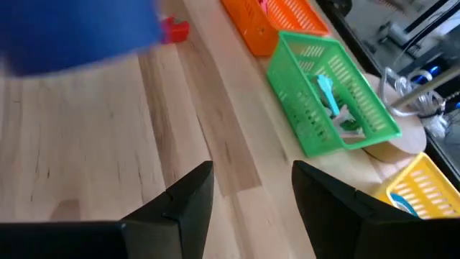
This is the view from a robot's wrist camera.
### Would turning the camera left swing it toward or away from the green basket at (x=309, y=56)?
away from

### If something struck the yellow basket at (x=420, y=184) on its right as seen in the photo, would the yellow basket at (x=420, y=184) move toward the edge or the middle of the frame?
the middle

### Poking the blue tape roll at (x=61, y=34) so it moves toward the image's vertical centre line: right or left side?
left

